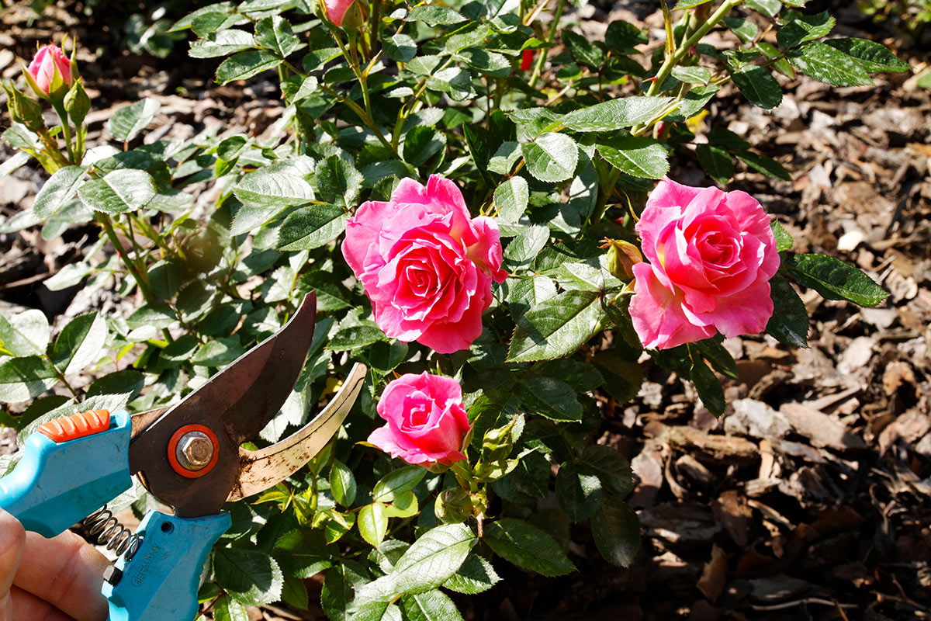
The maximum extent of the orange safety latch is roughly 23 mm.
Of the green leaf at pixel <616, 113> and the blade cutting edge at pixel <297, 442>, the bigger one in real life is the blade cutting edge.
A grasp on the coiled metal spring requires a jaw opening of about 9 mm.
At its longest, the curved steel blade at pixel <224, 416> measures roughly 88 mm.
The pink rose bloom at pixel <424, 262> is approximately 55 mm in width.
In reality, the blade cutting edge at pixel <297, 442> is 11 mm wide.
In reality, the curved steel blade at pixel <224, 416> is 25 mm wide.
